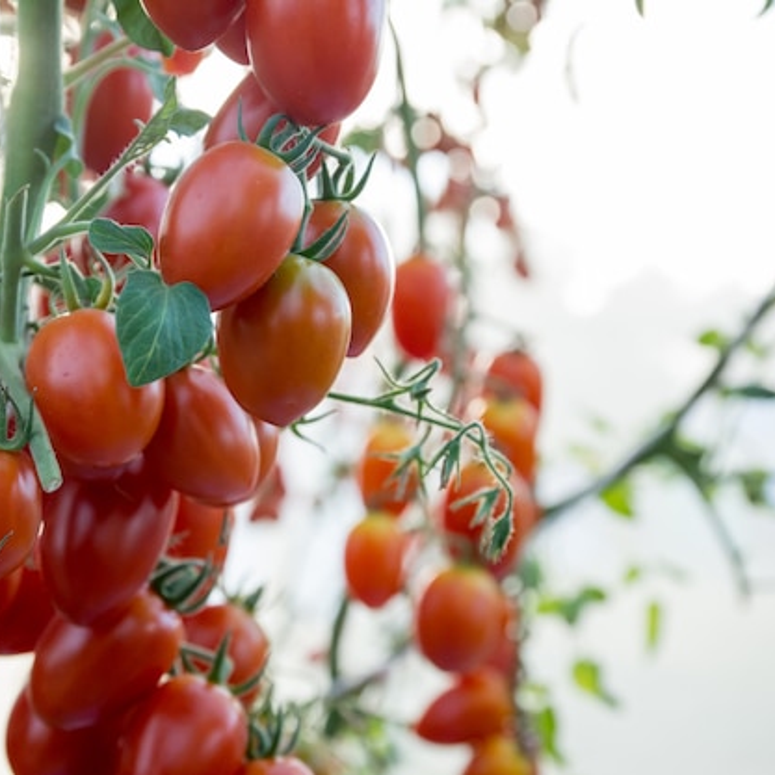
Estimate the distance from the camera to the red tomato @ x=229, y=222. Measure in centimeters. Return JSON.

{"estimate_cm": 44}

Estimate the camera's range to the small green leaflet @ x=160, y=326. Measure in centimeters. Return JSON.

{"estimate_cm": 44}

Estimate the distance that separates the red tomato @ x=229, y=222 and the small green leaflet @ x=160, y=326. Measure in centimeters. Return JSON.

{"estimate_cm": 3}

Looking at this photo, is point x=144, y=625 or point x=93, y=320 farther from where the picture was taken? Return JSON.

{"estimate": "point x=144, y=625"}

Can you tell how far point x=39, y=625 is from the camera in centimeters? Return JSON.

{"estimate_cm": 58}

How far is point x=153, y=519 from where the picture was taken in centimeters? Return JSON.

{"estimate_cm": 53}

